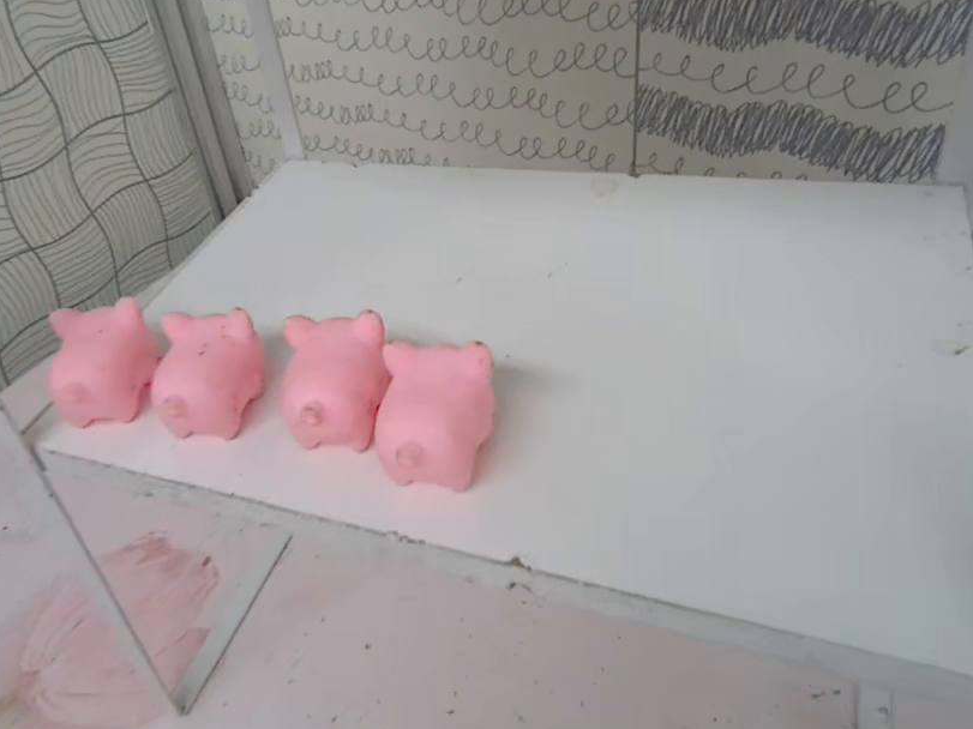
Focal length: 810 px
For a 0.05 m opening, is the pink toy pig at (434, 425) narrow enough? Format: JSON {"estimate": true}
